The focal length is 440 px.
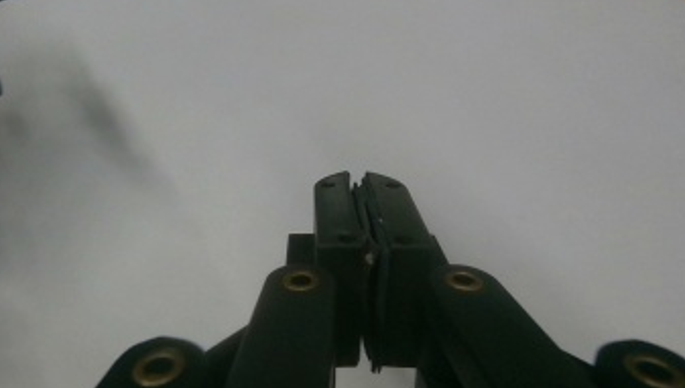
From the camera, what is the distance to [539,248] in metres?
0.20

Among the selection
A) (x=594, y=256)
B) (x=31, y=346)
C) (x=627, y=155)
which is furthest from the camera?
(x=627, y=155)

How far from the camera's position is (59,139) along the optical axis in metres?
0.23

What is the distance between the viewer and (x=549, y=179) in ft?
0.74

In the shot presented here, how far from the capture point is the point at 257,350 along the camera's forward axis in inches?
2.24

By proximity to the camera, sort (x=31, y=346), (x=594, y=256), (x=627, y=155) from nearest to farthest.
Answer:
(x=31, y=346)
(x=594, y=256)
(x=627, y=155)

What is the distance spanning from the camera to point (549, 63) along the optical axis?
26.8 centimetres

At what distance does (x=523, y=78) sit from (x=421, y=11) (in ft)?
0.27

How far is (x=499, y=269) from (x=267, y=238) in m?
0.10

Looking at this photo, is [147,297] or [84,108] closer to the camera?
[147,297]

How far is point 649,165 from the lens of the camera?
229mm

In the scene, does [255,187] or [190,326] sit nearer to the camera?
[190,326]

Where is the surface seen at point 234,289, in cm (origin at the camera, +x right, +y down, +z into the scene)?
(-4.8, 4.2, 19.3)

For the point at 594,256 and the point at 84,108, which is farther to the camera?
the point at 84,108

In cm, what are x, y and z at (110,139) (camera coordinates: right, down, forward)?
(-12.8, -3.0, 23.6)

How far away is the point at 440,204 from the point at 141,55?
0.20 metres

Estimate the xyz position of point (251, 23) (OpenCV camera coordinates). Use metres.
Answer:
(-0.061, -0.113, 0.288)

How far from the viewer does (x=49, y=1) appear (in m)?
0.30

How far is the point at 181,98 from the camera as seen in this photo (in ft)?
0.83

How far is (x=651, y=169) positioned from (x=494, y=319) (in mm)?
211

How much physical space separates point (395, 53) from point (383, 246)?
0.22 m

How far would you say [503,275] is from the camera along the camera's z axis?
198 mm

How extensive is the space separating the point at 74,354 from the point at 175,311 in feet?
0.14
